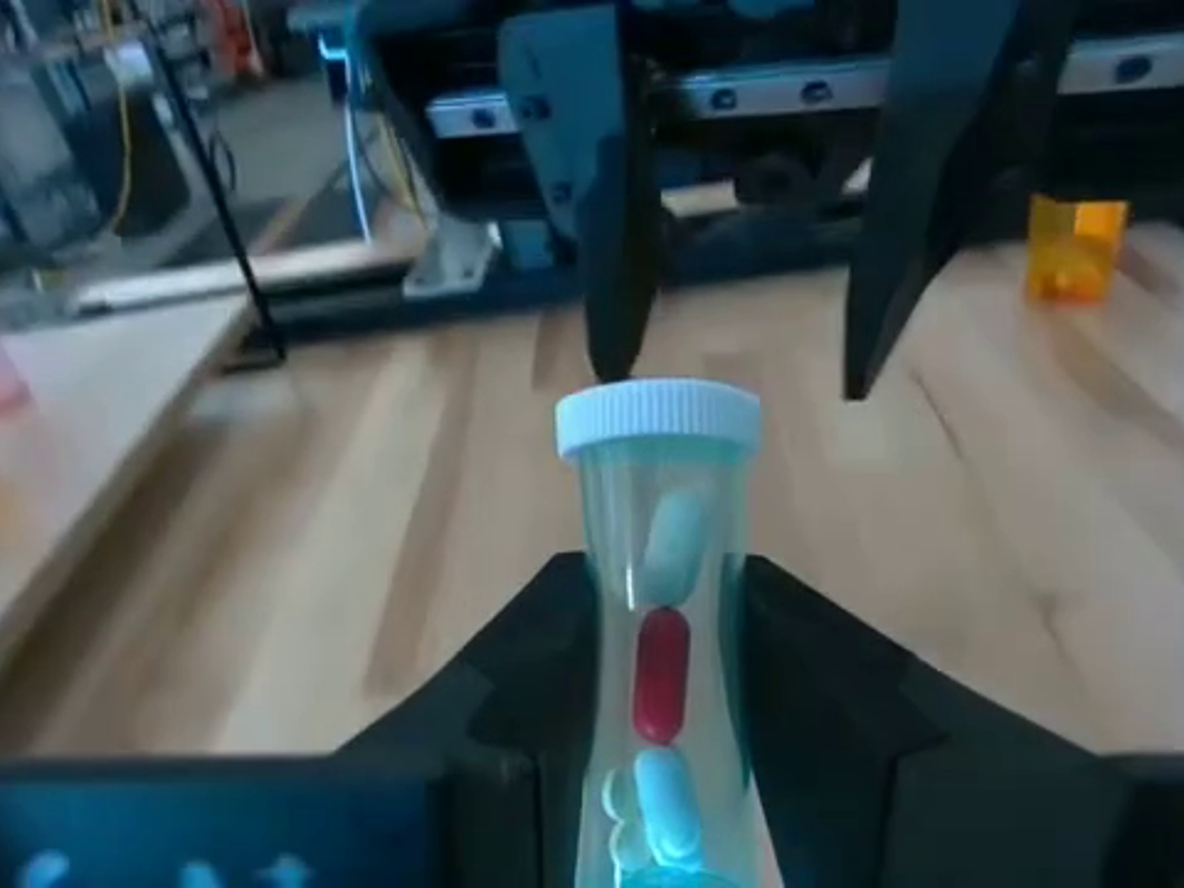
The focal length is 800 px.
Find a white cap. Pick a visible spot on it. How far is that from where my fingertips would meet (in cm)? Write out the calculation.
Where the fingertips would meet: at (663, 591), depth ≈ 11.0 cm
White cap: at (640, 408), depth ≈ 9.8 cm
Ahead = object depth - fingertip depth = 9.8 - 11.0 = -1.2 cm
Right of the fingertips ≈ -0.4 cm
Down from the fingertips ≈ -2.4 cm
Total distance = √(ahead² + right² + down²) = √((-1.2)² + (-0.4)² + (-2.4)²) = 2.7 cm
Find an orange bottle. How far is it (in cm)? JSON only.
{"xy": [1079, 230], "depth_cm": 37.9}
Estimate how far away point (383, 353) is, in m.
0.466
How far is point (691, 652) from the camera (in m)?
0.093
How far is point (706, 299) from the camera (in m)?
0.453
